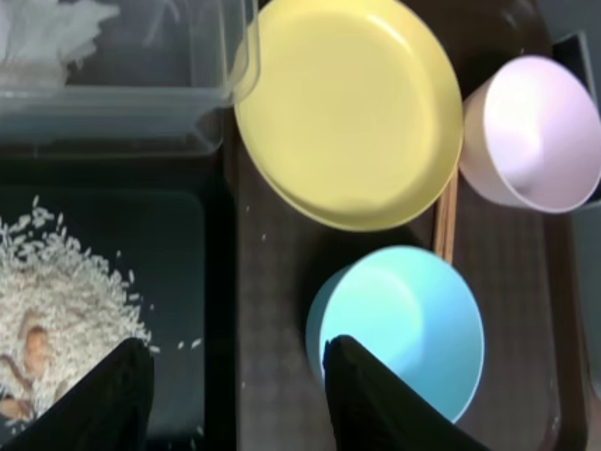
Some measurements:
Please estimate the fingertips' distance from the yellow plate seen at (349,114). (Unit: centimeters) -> about 27.9 cm
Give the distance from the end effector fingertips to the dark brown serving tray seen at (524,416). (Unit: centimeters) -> about 37.3 cm
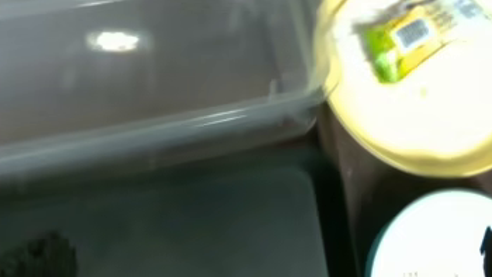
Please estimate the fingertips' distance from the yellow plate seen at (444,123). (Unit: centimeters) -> about 28.2 cm
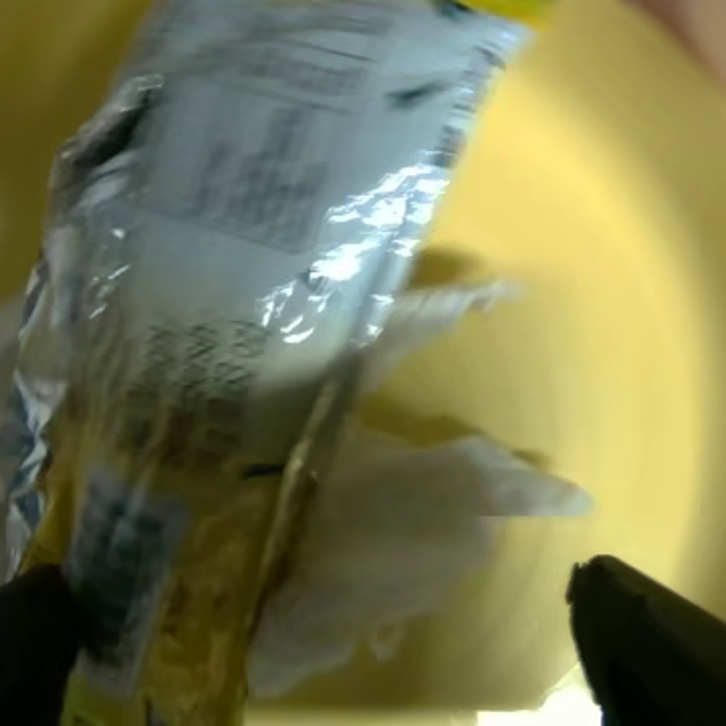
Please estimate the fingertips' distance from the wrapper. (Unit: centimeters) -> about 3.3 cm
